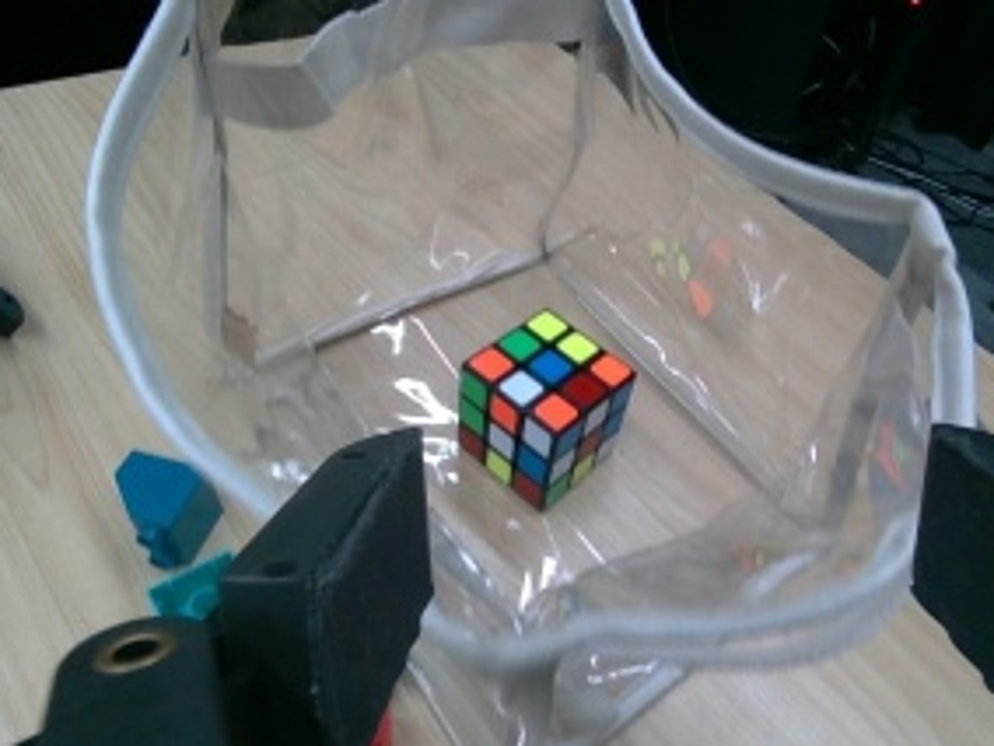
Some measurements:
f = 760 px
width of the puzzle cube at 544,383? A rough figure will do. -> 3in
